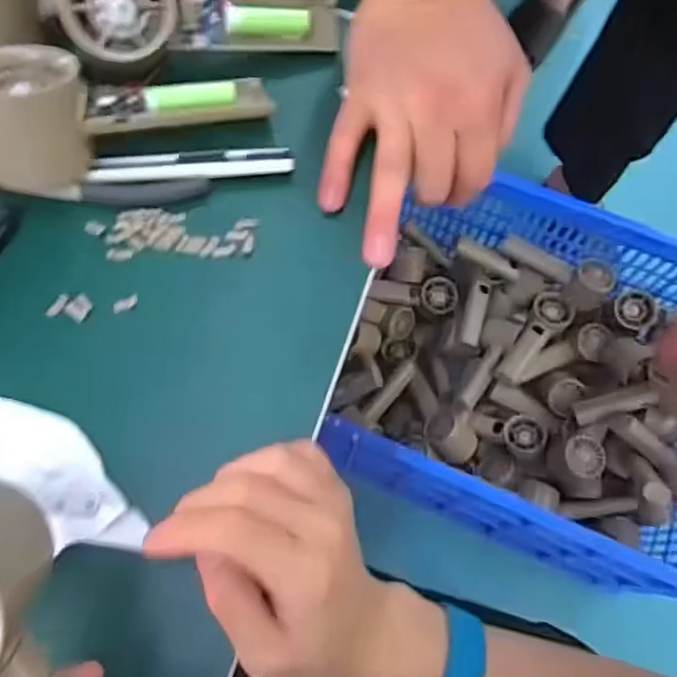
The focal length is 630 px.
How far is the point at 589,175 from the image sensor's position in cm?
102.1

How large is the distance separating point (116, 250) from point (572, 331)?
73.7 centimetres

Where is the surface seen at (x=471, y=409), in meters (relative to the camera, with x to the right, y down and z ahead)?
(0.185, 0.098, 0.897)

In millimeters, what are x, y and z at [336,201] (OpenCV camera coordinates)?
(-1, -76, 342)

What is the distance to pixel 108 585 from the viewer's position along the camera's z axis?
279 mm

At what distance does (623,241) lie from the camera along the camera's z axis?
33.42 inches

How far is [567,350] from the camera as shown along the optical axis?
905 millimetres

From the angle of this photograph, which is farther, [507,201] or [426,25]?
[507,201]

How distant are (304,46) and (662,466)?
714 mm

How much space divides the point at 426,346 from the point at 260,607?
0.750 m

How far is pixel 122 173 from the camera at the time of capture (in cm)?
34.2

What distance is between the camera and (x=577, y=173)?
1.056 metres

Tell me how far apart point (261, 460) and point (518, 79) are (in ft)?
0.872

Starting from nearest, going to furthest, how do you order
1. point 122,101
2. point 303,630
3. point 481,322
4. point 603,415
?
point 303,630
point 122,101
point 603,415
point 481,322

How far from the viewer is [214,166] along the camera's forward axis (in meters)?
0.347

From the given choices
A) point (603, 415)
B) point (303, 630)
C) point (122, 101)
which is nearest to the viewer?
point (303, 630)

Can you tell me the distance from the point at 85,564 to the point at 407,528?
74.4cm

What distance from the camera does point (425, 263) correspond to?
0.981 metres

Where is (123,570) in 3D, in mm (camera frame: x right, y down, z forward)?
(-96, 103, 284)

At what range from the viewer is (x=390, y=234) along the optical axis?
0.335 m

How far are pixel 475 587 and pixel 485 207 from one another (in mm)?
543

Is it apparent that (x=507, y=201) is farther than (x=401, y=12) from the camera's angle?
Yes
